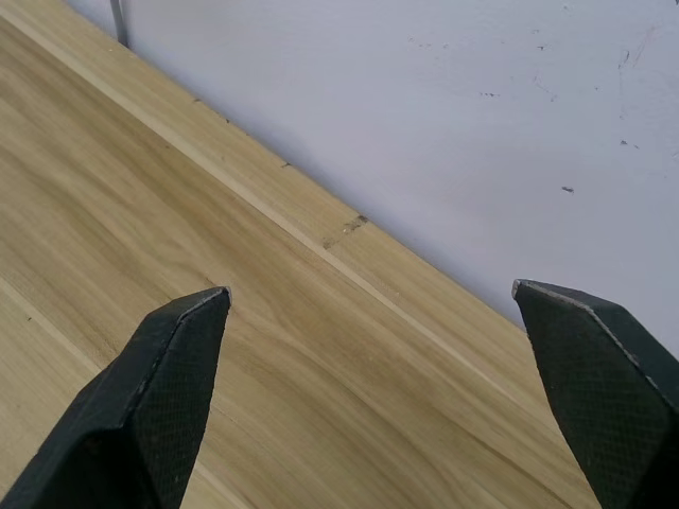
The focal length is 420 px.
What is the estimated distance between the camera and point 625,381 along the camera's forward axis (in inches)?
2.51

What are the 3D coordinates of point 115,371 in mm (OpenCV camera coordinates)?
(-35, 18, 64)

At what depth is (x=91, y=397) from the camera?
6.1 centimetres

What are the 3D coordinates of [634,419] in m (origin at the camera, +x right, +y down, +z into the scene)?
(0.045, 0.025, 0.062)

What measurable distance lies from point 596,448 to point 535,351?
0.026 metres

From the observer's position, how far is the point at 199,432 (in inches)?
3.21

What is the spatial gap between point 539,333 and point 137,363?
0.266 feet

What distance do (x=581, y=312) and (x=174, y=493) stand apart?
7.9 centimetres

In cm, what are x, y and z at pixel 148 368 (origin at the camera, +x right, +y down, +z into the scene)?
(-3.0, 1.8, 6.3)

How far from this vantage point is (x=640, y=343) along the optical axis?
66mm

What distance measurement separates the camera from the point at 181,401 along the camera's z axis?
0.237 ft

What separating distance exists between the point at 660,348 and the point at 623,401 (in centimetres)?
1.1

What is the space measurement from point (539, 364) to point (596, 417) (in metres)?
0.021

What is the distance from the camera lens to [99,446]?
0.184 ft

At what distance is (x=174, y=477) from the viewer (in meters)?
0.070

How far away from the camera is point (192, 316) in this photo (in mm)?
79

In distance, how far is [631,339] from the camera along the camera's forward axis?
0.219 feet

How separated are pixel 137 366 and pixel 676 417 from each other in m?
0.078
